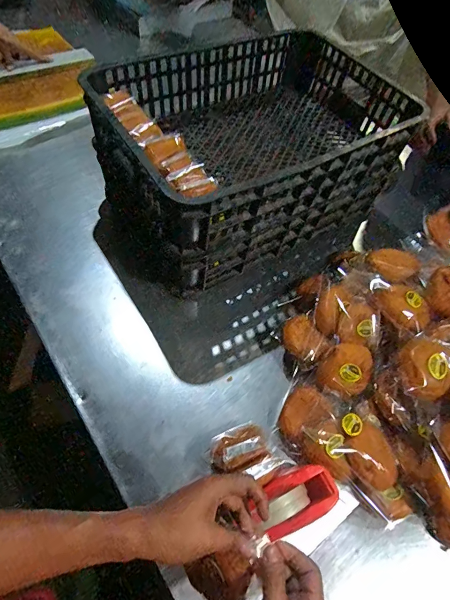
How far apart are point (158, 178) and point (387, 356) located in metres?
0.524

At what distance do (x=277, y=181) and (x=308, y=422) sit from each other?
41.2cm

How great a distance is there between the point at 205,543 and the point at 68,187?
0.905 m

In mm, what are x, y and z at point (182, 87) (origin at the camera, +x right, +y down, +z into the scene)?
(-101, -498, 864)

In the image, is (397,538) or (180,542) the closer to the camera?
(180,542)

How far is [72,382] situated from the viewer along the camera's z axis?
0.675 m

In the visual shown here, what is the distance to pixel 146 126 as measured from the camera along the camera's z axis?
2.377ft

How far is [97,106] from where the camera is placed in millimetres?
767

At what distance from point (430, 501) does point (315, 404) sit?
22.3cm

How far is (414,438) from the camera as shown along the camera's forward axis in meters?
0.589

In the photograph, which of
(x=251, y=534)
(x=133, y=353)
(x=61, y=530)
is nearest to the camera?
(x=61, y=530)

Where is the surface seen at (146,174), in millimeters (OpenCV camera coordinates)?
(-146, -232, 682)

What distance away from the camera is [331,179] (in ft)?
2.412

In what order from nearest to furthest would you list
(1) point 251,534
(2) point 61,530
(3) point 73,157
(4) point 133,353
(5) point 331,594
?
(2) point 61,530 < (1) point 251,534 < (5) point 331,594 < (4) point 133,353 < (3) point 73,157

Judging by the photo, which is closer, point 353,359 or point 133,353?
point 353,359

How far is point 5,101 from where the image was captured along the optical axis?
1120mm

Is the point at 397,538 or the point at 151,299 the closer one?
the point at 397,538

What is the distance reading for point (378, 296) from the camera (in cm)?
69.3

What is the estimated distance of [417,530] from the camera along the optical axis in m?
0.577

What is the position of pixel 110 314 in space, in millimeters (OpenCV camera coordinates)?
(-236, 30, 761)

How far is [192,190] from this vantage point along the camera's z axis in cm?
64.1

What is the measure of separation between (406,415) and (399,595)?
0.258 meters

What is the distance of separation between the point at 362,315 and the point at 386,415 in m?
0.177
